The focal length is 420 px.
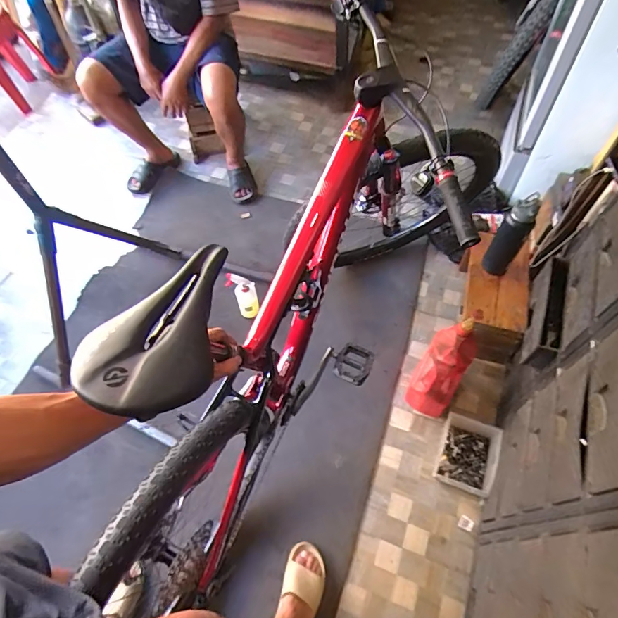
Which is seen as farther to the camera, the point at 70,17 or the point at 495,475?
the point at 70,17

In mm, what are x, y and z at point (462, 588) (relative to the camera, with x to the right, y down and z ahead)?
(426, 779, 1168)

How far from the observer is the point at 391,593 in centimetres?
118.2

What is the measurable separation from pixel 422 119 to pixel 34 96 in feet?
7.41

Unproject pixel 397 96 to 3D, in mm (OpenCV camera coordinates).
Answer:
(161, -389, 767)

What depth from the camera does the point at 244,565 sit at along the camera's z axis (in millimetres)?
1179

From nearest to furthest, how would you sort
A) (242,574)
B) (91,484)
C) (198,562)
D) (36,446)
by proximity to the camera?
(36,446) < (198,562) < (242,574) < (91,484)

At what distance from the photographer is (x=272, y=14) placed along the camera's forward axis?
6.042 feet

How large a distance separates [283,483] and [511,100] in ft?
7.43

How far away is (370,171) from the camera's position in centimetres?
107.3

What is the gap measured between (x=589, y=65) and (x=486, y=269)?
2.327 ft

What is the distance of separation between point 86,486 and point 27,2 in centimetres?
224.3

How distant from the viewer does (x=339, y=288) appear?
165.9 centimetres

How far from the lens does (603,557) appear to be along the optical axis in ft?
2.09

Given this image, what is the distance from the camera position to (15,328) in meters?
1.63

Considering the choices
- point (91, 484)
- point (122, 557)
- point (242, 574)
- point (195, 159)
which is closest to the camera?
point (122, 557)

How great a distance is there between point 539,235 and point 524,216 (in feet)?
1.69

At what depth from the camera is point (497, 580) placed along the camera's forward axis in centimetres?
101.7

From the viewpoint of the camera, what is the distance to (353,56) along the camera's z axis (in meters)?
2.16

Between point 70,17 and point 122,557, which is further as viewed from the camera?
point 70,17

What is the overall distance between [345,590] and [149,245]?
1.38m

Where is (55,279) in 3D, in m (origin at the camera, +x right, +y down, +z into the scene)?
(-0.761, -0.088, 1.261)

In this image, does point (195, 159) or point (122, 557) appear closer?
point (122, 557)
